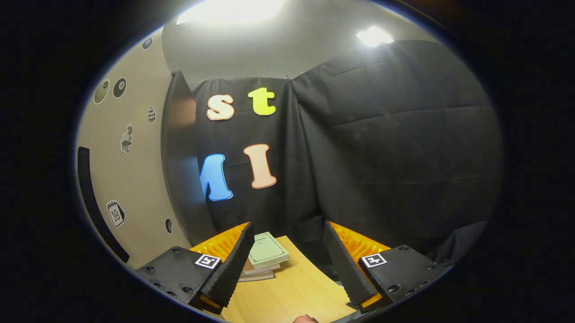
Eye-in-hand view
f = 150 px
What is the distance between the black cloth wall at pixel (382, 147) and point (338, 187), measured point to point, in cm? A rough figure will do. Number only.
33
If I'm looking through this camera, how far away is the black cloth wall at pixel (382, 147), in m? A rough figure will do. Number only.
0.53
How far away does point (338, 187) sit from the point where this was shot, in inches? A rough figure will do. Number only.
28
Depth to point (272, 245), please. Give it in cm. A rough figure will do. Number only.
56
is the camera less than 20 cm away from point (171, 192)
No.
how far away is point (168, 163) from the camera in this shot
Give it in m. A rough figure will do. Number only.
0.28
